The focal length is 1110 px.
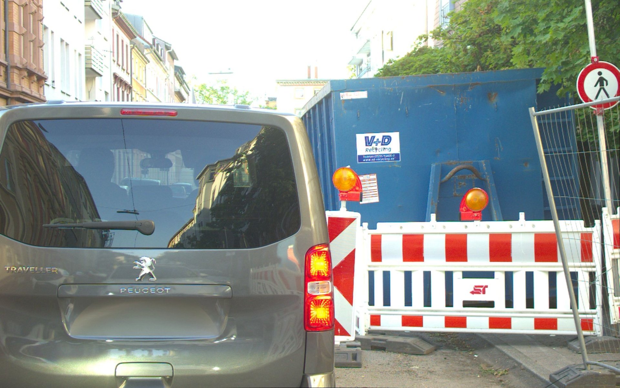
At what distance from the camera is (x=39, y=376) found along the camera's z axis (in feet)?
16.2

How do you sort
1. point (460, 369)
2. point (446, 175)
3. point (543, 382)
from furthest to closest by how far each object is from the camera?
1. point (446, 175)
2. point (460, 369)
3. point (543, 382)

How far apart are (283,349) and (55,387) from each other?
103 cm

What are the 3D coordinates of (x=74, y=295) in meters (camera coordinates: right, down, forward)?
(-1.04, 0.46, 4.94)

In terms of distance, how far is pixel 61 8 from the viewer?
132ft

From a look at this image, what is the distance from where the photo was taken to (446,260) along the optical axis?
9919 mm

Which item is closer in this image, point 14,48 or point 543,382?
point 543,382

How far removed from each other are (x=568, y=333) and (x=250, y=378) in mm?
5075

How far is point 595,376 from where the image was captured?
305 inches

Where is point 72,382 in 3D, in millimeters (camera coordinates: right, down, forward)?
(-1052, 854, 4937)

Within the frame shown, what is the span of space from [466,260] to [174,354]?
5225 millimetres

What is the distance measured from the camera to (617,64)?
11.5m

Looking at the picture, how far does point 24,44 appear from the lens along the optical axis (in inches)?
1296

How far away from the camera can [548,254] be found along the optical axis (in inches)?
377

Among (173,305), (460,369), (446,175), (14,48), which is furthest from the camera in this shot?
(14,48)

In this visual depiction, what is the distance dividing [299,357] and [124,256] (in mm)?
923

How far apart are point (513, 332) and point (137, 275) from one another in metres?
5.43

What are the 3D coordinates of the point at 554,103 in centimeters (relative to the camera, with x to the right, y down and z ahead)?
(259, -90, 1161)

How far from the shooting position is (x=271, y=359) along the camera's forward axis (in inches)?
199

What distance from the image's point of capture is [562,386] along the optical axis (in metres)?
7.95

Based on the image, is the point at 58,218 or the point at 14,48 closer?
the point at 58,218

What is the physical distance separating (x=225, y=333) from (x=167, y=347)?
273 millimetres

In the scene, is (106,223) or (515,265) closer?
(106,223)
